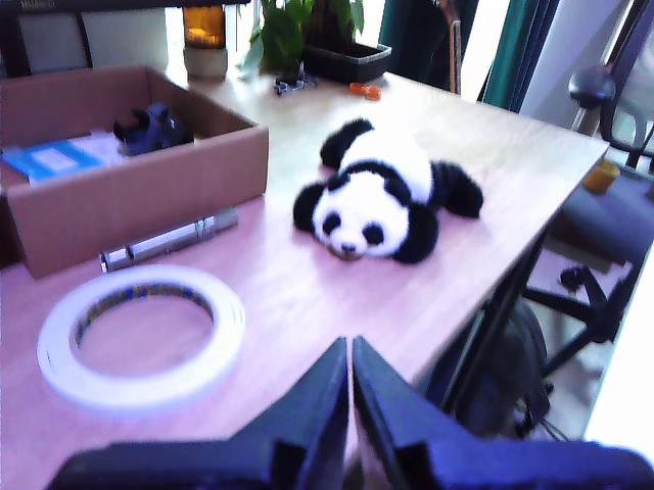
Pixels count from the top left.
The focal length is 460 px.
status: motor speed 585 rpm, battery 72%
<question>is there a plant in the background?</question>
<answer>yes, there is</answer>
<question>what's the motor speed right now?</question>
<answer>the motor speed is 585 rpm.</answer>
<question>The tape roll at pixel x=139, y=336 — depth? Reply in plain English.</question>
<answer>It's roughly 288 millimeters from the lens.</answer>
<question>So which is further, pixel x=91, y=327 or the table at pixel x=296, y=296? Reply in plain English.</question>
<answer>I think the table at pixel x=296, y=296.</answer>
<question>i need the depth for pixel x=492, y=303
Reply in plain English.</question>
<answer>Roughly 615 millimeters.</answer>
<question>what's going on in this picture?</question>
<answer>a dark gripper is reaching over a wooden table that has a stuffed animal and a few other items on it, with a chair off to the side.</answer>
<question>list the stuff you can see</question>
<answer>a panda plush, a roll of white tape, a cardboard box, a silver tube-shaped thing, a potted plant and an office chair.</answer>
